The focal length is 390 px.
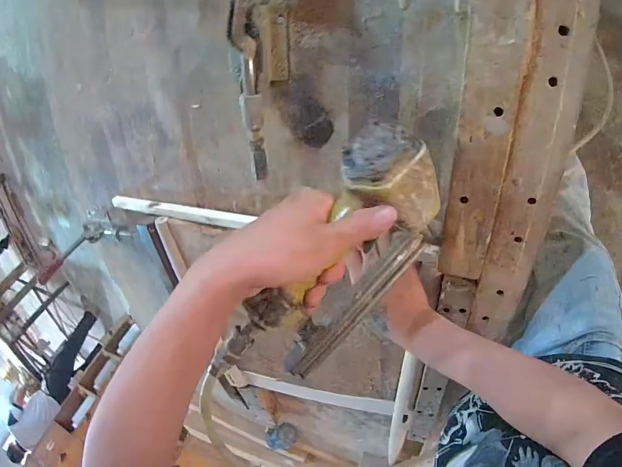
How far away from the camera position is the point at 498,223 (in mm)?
367

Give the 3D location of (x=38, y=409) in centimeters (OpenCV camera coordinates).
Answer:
(-219.9, 128.1, 220.4)

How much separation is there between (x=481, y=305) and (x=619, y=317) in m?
0.199

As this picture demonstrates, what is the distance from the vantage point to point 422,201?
1.062ft

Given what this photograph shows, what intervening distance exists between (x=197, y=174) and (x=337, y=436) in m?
0.723

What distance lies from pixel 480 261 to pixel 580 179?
0.483m

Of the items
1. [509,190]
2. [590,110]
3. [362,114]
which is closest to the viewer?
[509,190]

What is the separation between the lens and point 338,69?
400 mm

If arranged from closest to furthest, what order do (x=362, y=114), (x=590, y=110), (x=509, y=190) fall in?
(x=509, y=190) → (x=362, y=114) → (x=590, y=110)

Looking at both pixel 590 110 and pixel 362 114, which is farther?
pixel 590 110

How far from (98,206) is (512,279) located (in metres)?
0.773

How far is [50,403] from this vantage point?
2.308 meters

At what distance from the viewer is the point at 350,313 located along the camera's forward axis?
15.29 inches

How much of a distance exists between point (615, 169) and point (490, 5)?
969mm

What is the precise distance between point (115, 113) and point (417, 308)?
0.543 metres

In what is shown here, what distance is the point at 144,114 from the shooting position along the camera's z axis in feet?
1.748

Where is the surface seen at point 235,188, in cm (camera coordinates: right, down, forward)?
(-11.0, -6.4, 54.8)

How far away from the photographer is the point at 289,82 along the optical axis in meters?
0.428

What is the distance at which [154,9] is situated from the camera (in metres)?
0.435

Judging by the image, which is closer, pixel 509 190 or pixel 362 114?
pixel 509 190

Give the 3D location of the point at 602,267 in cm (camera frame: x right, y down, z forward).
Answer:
(40.4, 4.4, 42.7)

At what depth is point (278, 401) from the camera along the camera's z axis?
35.23 inches
